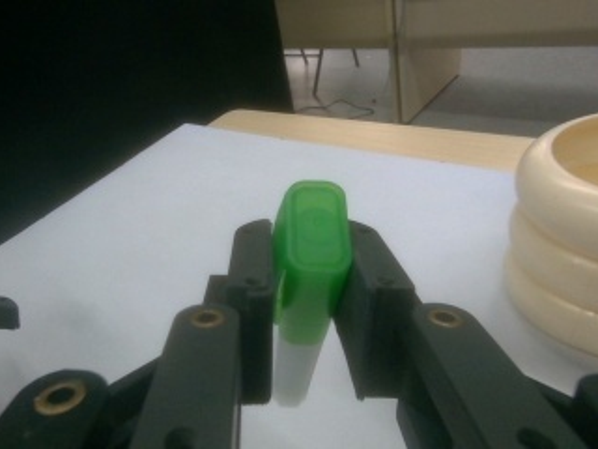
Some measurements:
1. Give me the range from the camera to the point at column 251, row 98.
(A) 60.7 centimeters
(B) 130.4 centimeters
B
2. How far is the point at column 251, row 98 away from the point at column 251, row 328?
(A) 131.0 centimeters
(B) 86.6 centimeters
A
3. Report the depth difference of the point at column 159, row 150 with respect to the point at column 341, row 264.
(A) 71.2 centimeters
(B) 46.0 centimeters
B
